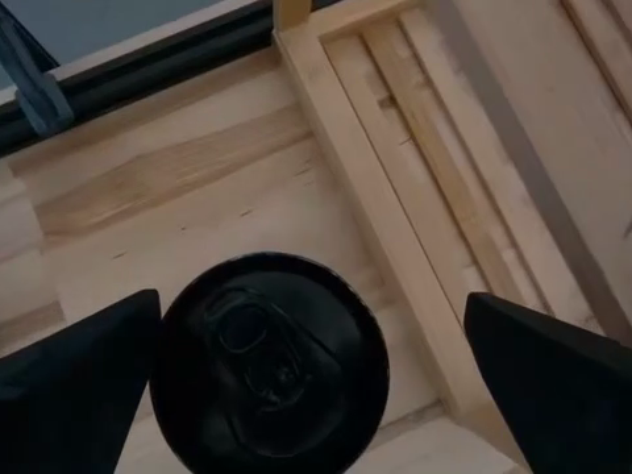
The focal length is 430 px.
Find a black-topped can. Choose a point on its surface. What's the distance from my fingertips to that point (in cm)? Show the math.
Where the fingertips would meet: pixel (324, 315), depth ~ 11.0 cm
Black-topped can: pixel (270, 365), depth ~ 9.6 cm
Ahead = object depth - fingertip depth = 9.6 - 11.0 = -1.4 cm
Right of the fingertips ~ -1.3 cm
Down from the fingertips ~ 0.9 cm
Distance = sqrt(ahead**2 + right**2 + down**2) = sqrt((-1.4)**2 + (-1.3)**2 + 0.9**2) = 2.1 cm
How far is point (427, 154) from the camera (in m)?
0.261
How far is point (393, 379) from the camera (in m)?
0.250
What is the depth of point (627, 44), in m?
0.275
